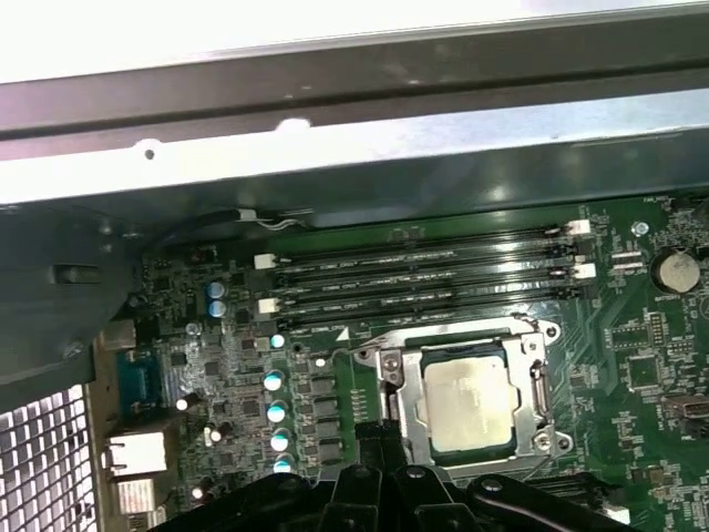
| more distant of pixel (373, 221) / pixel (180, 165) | pixel (373, 221) |
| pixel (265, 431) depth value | 21.5 cm |
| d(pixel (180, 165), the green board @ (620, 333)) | 22.7 cm |
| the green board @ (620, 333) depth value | 22.0 cm |
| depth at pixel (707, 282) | 22.1 cm |
